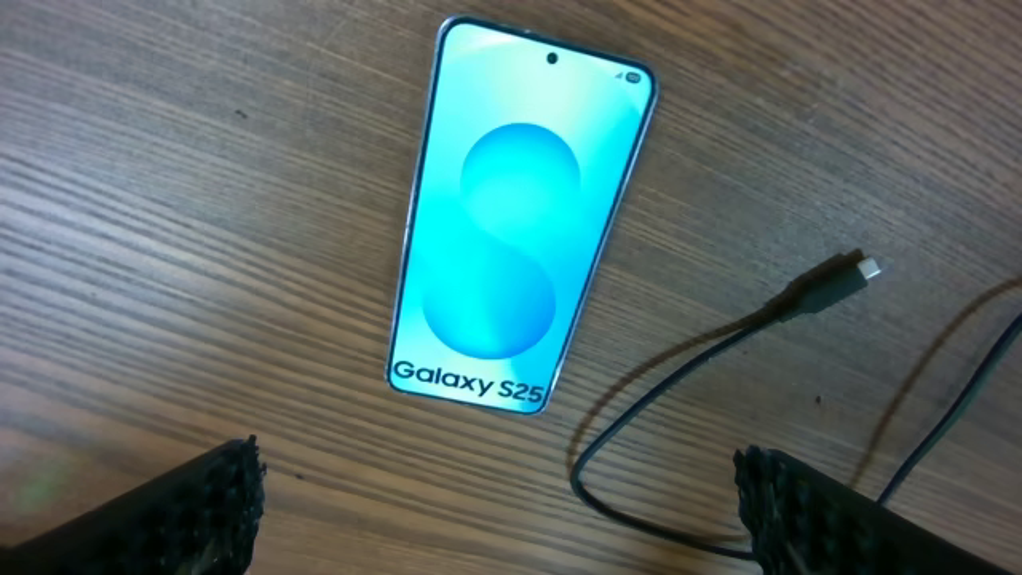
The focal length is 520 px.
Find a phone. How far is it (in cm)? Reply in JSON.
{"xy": [540, 103], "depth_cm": 16.7}
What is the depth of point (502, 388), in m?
0.220
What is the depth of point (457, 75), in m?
0.162
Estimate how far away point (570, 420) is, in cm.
24.0
